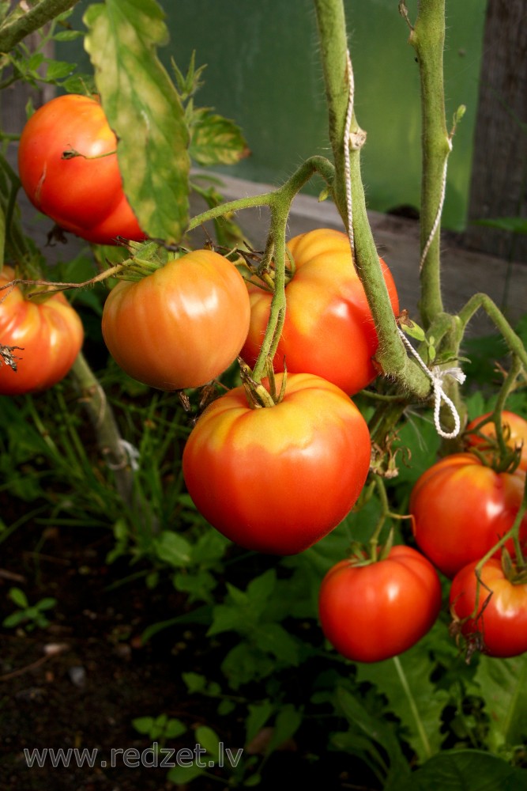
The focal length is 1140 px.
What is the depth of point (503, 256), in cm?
94.5
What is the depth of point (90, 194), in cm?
56.1
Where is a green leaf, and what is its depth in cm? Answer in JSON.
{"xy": [411, 696], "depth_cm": 73.6}
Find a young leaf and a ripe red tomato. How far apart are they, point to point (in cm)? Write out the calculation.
Young leaf: pixel (216, 139), depth ≈ 67.9 cm
Ripe red tomato: pixel (279, 465), depth ≈ 45.5 cm
Gap across the image ≈ 18.4 cm
Depth gap = 67.9 - 45.5 = 22.4 cm
Total distance = sqrt(gap across the image^2 + depth gap^2) = sqrt(18.4^2 + 22.4^2) = 29.0 cm
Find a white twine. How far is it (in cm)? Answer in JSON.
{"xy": [435, 370], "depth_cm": 51.2}
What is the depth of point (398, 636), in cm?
57.5
